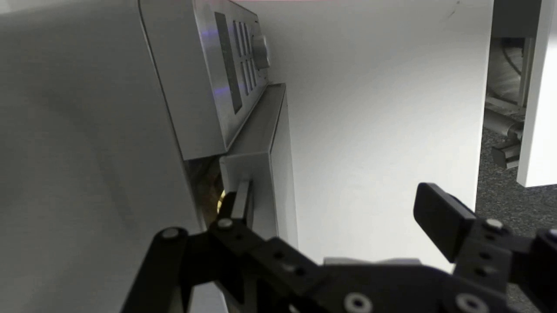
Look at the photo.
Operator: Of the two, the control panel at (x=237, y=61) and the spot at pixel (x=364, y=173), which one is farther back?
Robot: The spot at pixel (x=364, y=173).
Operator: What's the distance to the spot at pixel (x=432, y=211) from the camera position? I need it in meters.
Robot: 0.144 m.
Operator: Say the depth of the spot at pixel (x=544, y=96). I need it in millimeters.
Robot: 515 mm.
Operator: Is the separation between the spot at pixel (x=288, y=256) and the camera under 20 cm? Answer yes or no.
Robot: Yes.
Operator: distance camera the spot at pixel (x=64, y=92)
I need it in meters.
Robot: 0.142 m.
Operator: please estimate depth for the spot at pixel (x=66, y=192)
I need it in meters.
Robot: 0.163 m.
